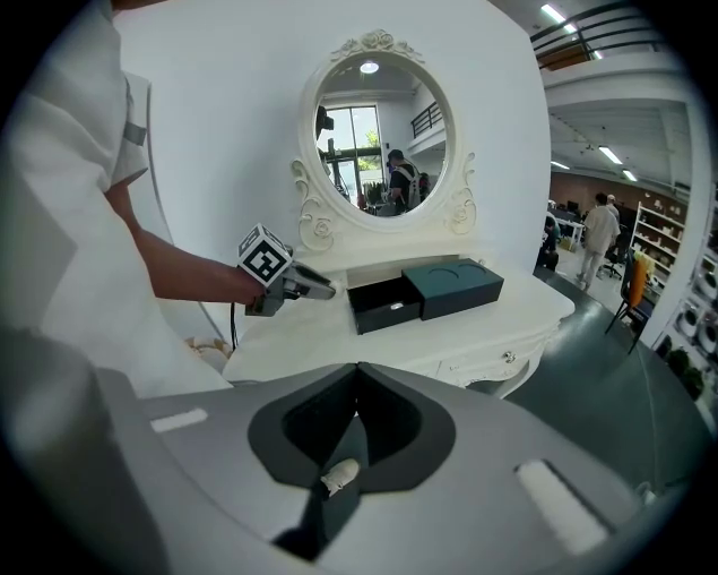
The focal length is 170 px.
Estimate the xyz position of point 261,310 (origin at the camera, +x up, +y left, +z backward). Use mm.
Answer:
(-46, 191, -308)

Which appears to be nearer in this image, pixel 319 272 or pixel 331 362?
pixel 331 362

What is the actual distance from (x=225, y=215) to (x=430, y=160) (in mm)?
829

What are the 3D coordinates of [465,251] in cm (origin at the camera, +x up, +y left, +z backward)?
(12.7, -38.2, -54.9)

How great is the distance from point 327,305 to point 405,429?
0.470 metres

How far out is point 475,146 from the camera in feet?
1.481

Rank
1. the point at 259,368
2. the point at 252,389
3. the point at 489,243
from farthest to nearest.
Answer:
the point at 489,243
the point at 259,368
the point at 252,389

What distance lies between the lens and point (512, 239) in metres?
0.671

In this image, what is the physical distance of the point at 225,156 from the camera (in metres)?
0.436

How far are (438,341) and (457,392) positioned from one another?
1.054 feet

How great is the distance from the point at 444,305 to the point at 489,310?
148 mm

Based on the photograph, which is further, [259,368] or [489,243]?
[489,243]

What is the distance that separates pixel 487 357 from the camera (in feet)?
1.243

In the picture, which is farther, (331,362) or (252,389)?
(331,362)

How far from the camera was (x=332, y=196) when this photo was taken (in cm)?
52.4

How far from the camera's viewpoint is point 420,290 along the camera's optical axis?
1.302 ft

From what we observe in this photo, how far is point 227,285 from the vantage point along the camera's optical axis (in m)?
0.248

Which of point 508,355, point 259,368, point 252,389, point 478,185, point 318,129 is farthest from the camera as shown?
point 478,185

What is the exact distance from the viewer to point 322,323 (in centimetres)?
45.1

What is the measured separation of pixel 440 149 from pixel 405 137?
0.476 feet

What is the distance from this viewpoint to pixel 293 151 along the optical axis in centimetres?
46.0

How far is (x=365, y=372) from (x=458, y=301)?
39.1 centimetres

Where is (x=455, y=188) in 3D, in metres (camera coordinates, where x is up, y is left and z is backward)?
(0.371, -0.363, -0.538)
